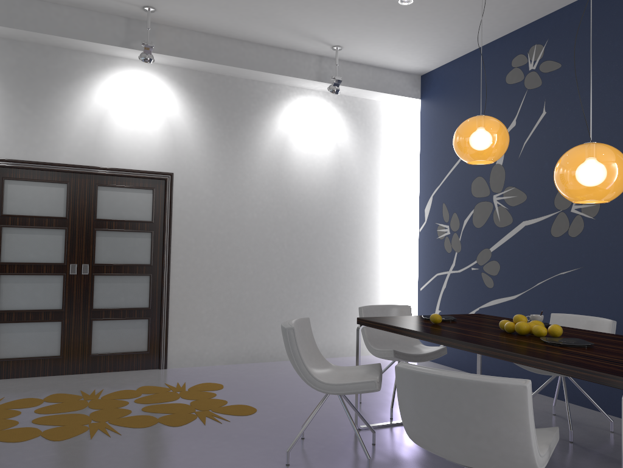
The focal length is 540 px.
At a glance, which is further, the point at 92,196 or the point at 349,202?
the point at 349,202

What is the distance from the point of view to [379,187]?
6.82 metres

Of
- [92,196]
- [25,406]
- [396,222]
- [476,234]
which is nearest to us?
[25,406]

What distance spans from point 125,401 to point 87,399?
1.09ft

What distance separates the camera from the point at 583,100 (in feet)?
15.2

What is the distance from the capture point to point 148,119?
222 inches

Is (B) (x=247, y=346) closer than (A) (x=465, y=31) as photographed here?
No

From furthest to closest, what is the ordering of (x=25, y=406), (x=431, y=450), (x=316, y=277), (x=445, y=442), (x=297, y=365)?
(x=316, y=277)
(x=25, y=406)
(x=297, y=365)
(x=431, y=450)
(x=445, y=442)

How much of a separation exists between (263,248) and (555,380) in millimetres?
3234

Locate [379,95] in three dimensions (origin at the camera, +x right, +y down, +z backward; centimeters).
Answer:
(84, -170, -665)

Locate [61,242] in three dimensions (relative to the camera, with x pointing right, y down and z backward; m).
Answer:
(-2.46, 0.09, -5.29)

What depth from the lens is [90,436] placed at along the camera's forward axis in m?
3.53

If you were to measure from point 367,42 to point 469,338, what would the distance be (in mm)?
3842

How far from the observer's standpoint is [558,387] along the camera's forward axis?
13.5 feet

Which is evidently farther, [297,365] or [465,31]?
[465,31]

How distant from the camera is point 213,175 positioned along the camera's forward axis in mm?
5921

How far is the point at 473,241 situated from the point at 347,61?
253 centimetres

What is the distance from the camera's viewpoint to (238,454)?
3284mm

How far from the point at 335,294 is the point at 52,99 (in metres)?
3.70

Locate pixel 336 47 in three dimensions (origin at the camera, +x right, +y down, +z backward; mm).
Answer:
(268, -2031, -5876)

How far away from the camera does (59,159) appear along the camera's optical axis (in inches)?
207

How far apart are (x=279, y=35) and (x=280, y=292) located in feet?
9.21

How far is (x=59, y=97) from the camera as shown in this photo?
529 cm
